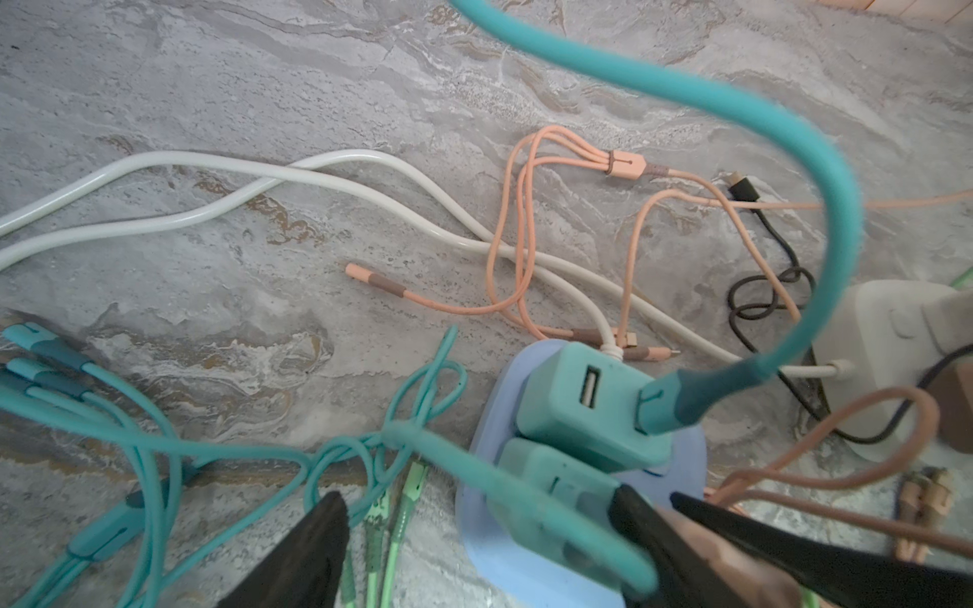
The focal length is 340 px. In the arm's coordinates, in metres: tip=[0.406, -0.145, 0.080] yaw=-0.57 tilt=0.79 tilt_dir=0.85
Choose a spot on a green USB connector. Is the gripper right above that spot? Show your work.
Green USB connector: at (417, 471)
Where the gripper would land: (451, 475)
Gap right in the picture ≈ -0.015 m
Gap up in the picture ≈ 0.002 m
Picture right, in the arm's axes = (cos(yaw), sin(yaw)) = (cos(-0.57), sin(-0.57)) = (0.842, -0.540)
Picture up, in the arm's axes = (-sin(yaw), cos(yaw)) = (0.540, 0.842)
Move = gap right × picture right + gap up × picture up = -0.015 × (0.842, -0.540) + 0.002 × (0.540, 0.842) = (-0.012, 0.010) m
New position = tip + move = (0.406, -0.145) + (-0.012, 0.010) = (0.394, -0.135) m
Length of the move = √((-0.012)² + 0.010²) = 0.016 m
Lined up (within 0.02 m)? 0.016 < 0.02, so yes
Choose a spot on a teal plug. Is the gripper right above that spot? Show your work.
Teal plug: at (579, 402)
Where the gripper would land: (451, 475)
Gap right in the picture ≈ 0.031 m
Gap up in the picture ≈ 0.026 m
Picture right, in the arm's axes = (cos(yaw), sin(yaw)) = (cos(-0.57), sin(-0.57)) = (0.842, -0.540)
Picture up, in the arm's axes = (-sin(yaw), cos(yaw)) = (0.540, 0.842)
Move = gap right × picture right + gap up × picture up = 0.031 × (0.842, -0.540) + 0.026 × (0.540, 0.842) = (0.040, 0.005) m
New position = tip + move = (0.406, -0.145) + (0.040, 0.005) = (0.446, -0.140) m
Length of the move = √(0.040² + 0.005²) = 0.040 m
Lined up (within 0.02 m)? 0.040 ≥ 0.02, so no
